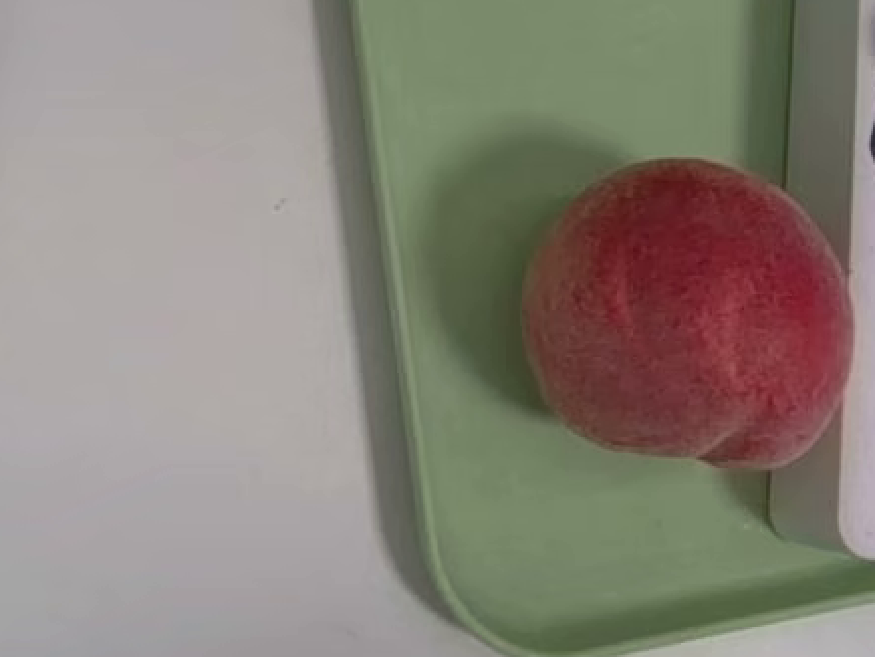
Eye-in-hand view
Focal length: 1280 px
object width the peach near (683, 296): 7 cm
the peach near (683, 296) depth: 26 cm
